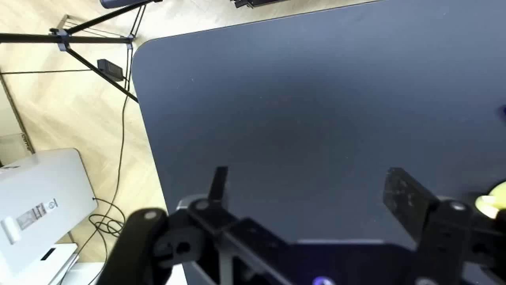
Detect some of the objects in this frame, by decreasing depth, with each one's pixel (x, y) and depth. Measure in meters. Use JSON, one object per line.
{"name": "black cable", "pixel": [110, 230], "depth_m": 1.672}
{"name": "black power adapter", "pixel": [114, 72], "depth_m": 1.284}
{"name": "black tripod", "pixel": [63, 37], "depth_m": 0.993}

